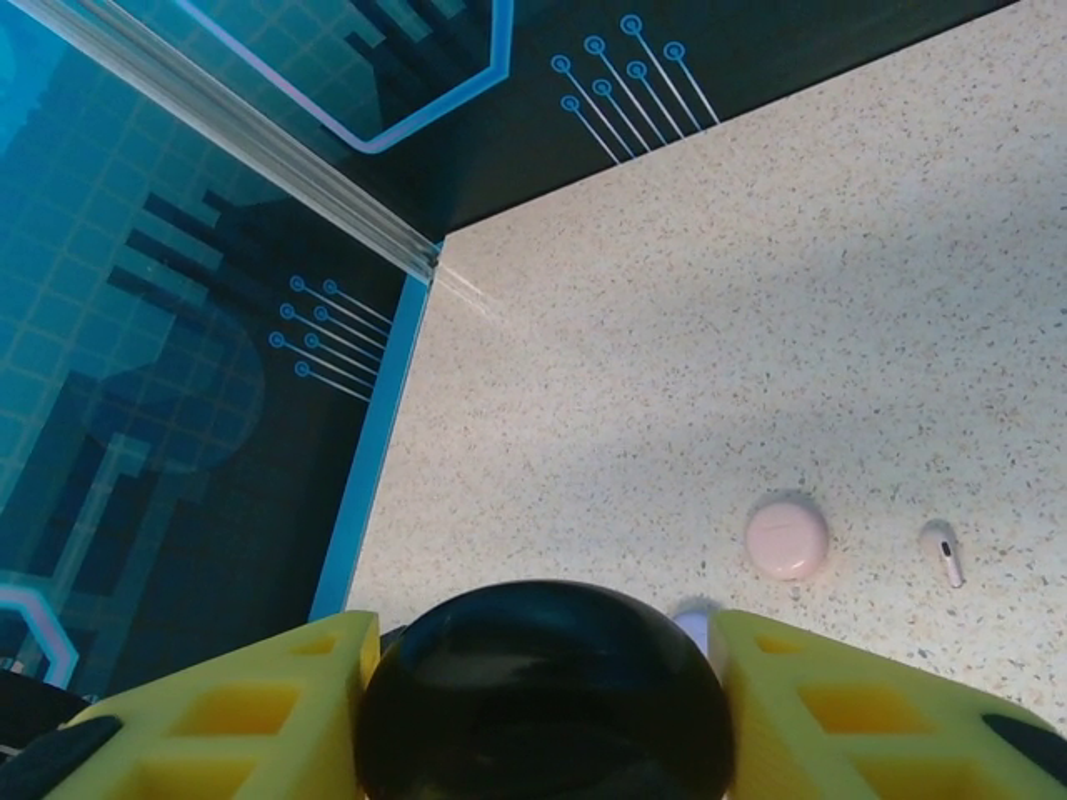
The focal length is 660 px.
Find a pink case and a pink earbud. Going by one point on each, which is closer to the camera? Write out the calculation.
Pink case: pixel (787, 537), depth ≈ 39.3 cm
Pink earbud: pixel (942, 552), depth ≈ 34.4 cm
Comparison: 34.4 < 39.3
Closer: pink earbud
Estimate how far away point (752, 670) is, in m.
0.073
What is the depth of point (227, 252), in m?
0.699
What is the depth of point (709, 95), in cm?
57.8
